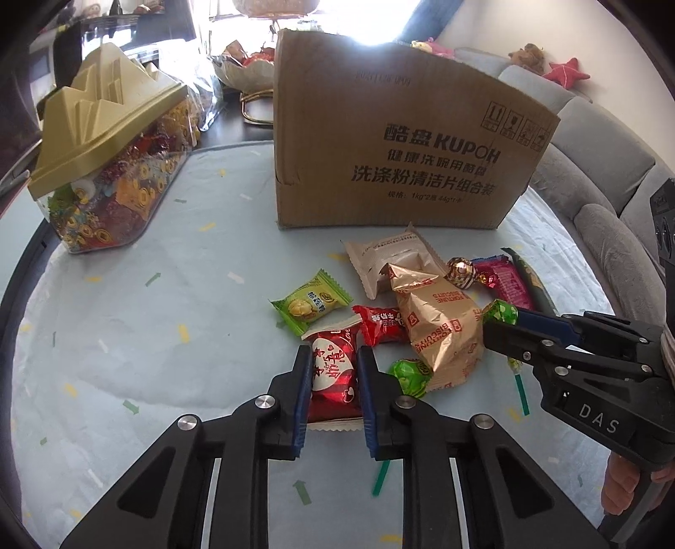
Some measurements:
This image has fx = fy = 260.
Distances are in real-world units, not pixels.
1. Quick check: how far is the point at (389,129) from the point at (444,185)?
71 mm.
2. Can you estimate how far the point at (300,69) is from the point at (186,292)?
156 mm.
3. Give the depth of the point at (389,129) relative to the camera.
138 mm.
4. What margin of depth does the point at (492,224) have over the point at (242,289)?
65 mm.
